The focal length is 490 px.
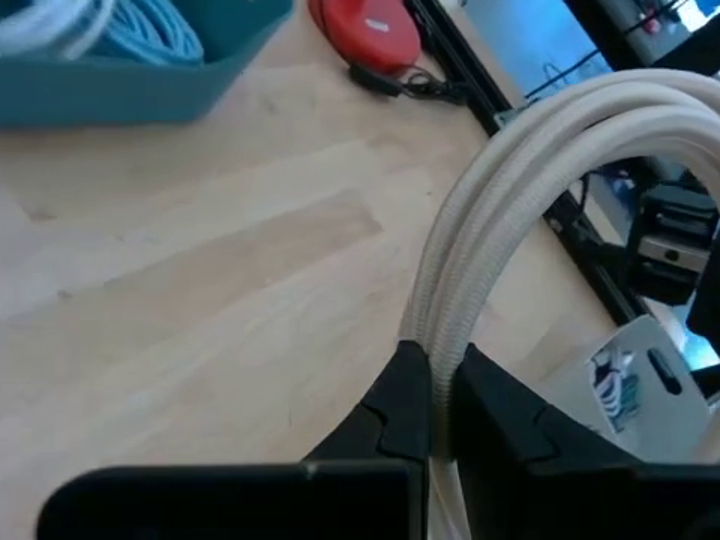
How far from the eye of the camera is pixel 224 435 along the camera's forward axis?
11.85 inches

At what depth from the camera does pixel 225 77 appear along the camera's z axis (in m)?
0.341

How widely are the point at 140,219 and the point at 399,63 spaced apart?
0.367 m

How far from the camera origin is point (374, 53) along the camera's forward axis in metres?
0.545

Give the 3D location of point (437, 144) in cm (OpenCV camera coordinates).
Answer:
(9.3, -14.9, 57.5)

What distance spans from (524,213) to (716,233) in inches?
6.79

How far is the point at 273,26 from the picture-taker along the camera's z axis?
31.7 centimetres

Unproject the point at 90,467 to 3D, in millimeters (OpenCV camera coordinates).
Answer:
(-140, 103, 258)

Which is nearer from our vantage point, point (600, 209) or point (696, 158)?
point (696, 158)

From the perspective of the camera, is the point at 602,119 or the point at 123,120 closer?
the point at 602,119

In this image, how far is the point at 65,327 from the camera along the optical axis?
28.1 cm

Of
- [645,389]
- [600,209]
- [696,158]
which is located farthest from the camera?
[600,209]

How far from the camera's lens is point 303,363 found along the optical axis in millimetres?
352

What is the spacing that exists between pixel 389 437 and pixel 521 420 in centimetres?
1.9

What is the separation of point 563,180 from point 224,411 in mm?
268

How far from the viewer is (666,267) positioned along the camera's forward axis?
0.230 m

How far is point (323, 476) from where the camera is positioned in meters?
0.035

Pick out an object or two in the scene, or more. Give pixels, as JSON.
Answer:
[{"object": "cream strands", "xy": [582, 195]}]
